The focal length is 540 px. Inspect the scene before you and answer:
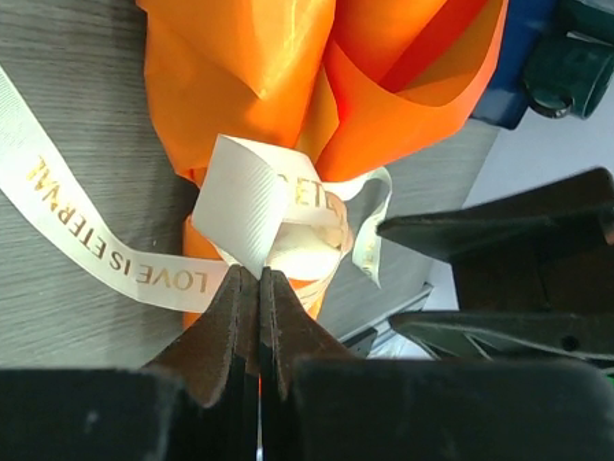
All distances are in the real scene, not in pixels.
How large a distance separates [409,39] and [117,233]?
159mm

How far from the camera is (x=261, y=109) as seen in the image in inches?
7.08

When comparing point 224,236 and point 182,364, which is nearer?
point 182,364

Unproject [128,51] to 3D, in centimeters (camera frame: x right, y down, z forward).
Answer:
(-7.1, -7.1, 20.5)

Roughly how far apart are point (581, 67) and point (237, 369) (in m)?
0.675

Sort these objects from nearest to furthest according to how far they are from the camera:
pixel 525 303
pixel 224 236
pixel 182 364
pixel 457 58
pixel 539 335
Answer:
1. pixel 182 364
2. pixel 224 236
3. pixel 457 58
4. pixel 539 335
5. pixel 525 303

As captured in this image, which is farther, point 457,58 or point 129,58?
point 129,58

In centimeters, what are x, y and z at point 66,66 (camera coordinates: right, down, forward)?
(-8.8, -6.0, 18.7)

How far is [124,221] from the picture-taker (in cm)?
25.0

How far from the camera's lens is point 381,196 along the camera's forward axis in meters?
0.504

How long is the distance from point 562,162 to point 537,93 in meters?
0.128

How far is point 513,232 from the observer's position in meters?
0.296

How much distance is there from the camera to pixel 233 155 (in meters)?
0.141

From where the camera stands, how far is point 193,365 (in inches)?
3.01

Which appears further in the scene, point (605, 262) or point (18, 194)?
point (605, 262)

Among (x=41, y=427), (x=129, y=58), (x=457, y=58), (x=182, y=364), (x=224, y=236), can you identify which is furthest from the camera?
(x=129, y=58)

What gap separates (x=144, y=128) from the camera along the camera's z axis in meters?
0.232

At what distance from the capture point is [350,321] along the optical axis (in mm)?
622

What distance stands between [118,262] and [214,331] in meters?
0.186

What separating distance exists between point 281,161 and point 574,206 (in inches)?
7.32

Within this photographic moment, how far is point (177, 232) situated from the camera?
287mm

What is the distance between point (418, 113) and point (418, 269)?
0.607 m

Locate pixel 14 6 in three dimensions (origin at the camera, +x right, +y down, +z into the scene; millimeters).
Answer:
(-94, -72, 162)
